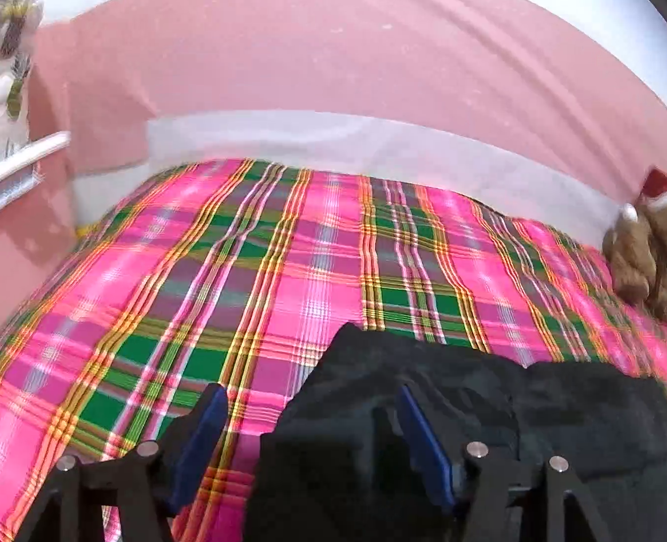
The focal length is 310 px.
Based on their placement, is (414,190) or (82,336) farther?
(414,190)

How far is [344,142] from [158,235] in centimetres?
47.2

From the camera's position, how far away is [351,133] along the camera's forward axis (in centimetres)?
66.9

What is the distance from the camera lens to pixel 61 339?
0.222 metres

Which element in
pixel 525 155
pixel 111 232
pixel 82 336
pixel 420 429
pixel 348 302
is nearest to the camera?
pixel 420 429

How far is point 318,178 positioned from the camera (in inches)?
25.85

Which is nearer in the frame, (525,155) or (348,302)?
(348,302)

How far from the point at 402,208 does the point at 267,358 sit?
1.436ft

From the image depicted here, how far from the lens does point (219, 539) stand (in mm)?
128

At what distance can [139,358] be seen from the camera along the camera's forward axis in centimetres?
23.7

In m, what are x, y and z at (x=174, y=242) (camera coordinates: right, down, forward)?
(-0.231, -0.047, 0.402)

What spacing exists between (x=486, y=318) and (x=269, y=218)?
362mm

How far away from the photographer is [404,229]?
20.77 inches

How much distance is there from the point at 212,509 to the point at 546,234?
87.6 centimetres

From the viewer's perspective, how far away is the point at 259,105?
2.103ft

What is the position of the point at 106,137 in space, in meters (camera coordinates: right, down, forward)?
(-0.668, -0.435, 0.666)

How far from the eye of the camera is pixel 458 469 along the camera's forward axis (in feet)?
0.205

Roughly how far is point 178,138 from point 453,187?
723 mm

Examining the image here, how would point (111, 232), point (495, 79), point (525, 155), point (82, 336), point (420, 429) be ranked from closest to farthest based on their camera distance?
1. point (420, 429)
2. point (82, 336)
3. point (111, 232)
4. point (495, 79)
5. point (525, 155)

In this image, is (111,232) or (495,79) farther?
(495,79)

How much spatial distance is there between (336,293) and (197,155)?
0.601 m

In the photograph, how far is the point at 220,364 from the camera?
255 millimetres

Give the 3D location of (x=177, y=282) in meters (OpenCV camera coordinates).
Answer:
(-0.188, 0.010, 0.336)
